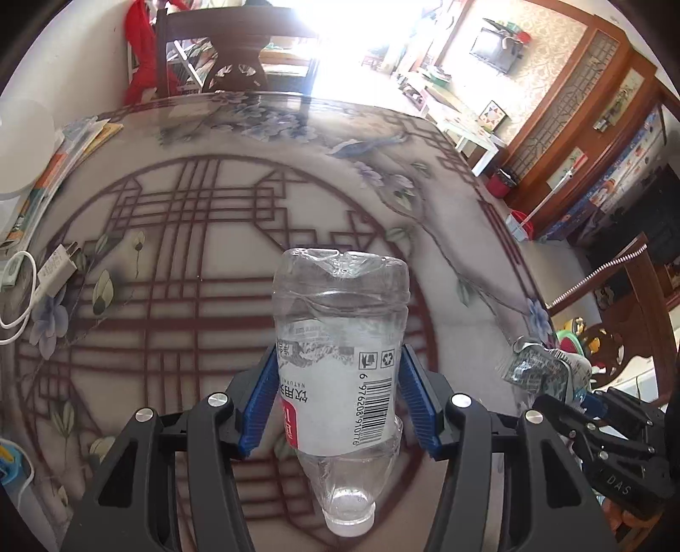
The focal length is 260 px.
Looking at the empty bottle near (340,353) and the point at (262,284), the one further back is the point at (262,284).
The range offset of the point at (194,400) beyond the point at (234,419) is 7.6 cm.
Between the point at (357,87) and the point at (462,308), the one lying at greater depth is the point at (357,87).
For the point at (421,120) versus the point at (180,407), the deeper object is the point at (421,120).
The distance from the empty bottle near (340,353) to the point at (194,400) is 13.2 cm.
